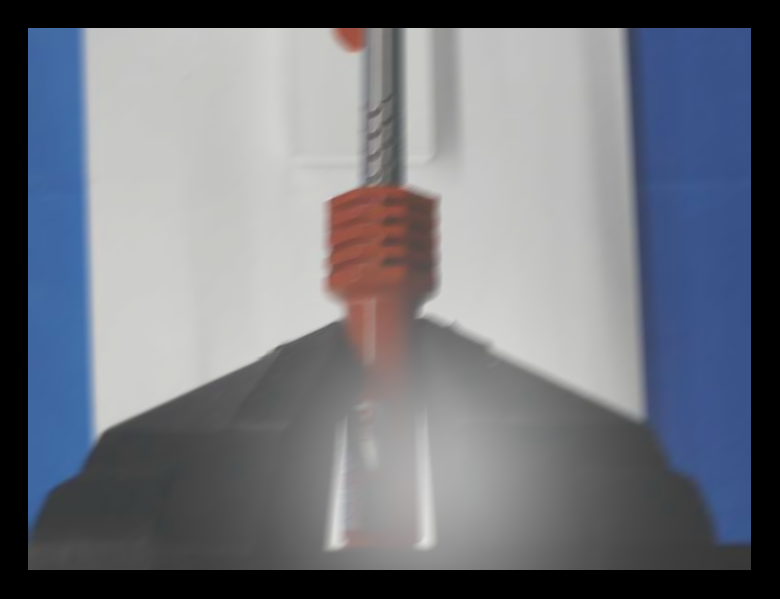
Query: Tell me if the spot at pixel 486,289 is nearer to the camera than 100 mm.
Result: no
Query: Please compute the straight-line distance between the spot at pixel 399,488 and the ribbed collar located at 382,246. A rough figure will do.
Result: 47 mm
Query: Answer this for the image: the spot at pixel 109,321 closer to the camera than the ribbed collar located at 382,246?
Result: no
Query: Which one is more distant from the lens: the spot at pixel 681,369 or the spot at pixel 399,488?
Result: the spot at pixel 681,369
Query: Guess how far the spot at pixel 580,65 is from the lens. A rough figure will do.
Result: 312 mm
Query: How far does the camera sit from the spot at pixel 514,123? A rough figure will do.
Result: 310 mm
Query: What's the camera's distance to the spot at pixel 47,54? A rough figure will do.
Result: 314 mm
